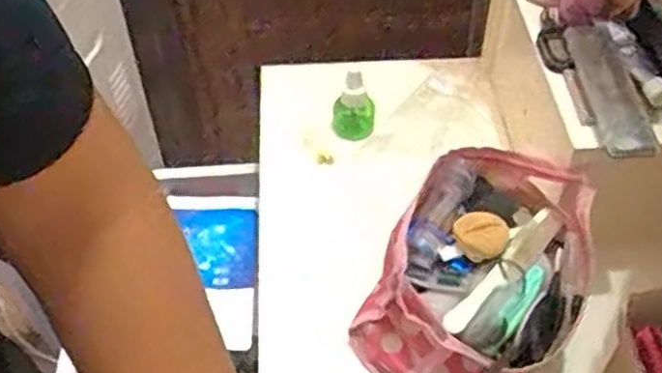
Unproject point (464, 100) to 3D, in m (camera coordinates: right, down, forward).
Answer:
(0.145, -0.093, 0.810)

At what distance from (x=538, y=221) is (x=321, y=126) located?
0.946ft

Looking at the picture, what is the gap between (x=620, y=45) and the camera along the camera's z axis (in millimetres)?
635

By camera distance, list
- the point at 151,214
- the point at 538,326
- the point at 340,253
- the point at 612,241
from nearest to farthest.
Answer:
the point at 151,214 → the point at 538,326 → the point at 612,241 → the point at 340,253

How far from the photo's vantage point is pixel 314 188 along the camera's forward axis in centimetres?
76.7

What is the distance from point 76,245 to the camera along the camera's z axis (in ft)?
1.135

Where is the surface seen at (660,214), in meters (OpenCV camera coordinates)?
(0.280, 0.023, 0.626)

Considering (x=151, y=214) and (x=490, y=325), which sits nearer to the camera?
(x=151, y=214)

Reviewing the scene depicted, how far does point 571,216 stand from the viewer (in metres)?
0.572

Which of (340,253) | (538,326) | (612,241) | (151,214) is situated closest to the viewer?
(151,214)

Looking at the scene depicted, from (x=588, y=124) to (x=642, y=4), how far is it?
0.443ft

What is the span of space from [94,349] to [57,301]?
0.030 m

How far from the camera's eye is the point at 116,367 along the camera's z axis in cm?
36.7

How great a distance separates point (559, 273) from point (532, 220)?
0.048 meters

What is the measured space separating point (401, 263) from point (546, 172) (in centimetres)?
14.7

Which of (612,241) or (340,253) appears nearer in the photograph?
(612,241)

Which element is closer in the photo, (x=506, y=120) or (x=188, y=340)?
(x=188, y=340)

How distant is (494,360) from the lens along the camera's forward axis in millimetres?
512

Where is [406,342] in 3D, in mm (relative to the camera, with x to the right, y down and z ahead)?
(58, 120, 568)

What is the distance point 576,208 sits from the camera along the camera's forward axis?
1.875 ft

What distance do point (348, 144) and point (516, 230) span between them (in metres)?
0.253

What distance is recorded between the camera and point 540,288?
540 millimetres

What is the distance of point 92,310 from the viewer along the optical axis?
1.170 ft
